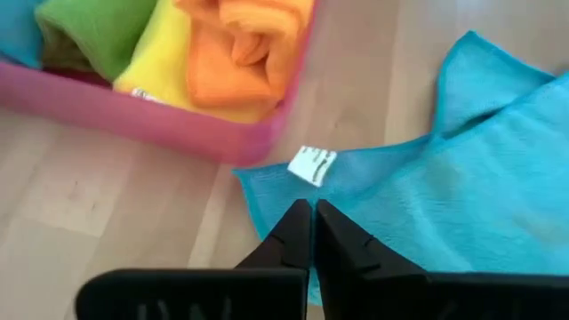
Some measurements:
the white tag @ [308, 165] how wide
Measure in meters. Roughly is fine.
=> Looks like 0.02 m.
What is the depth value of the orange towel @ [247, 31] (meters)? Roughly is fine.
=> It's about 0.13 m away.
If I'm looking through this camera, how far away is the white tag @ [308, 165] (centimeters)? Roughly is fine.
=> It's roughly 16 cm from the lens.
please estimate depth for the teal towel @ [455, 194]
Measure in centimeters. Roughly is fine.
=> Roughly 15 cm from the viewpoint.
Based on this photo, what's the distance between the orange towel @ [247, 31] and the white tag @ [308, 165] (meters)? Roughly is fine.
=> Estimated: 0.08 m.
